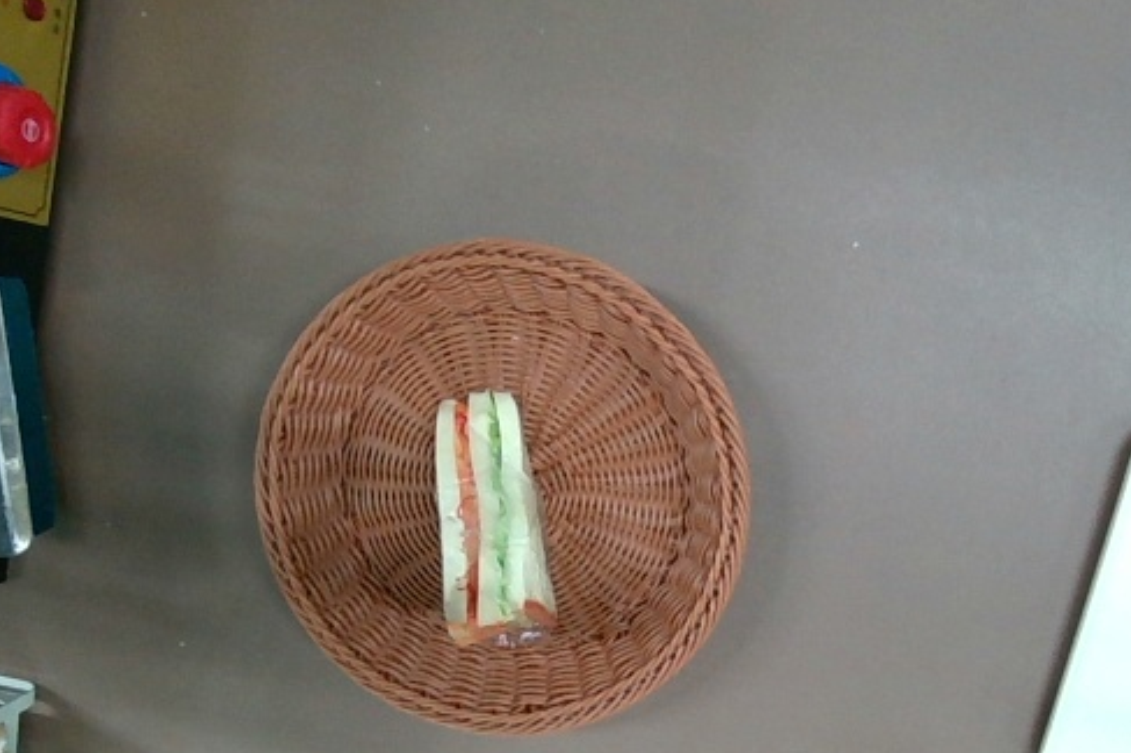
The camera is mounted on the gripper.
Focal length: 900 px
Test: the round reddish-brown basket width greater than 10 centimetres? Yes or no?
yes
I want to know how far the round reddish-brown basket is from the camera. No need to be exact.
around 55 centimetres
Find the depth of the red button. No need to be exact.
around 50 centimetres
Could you work out the distance between the sandwich located at (493, 521) and the red button located at (17, 131)? No need to be exact.
around 34 centimetres
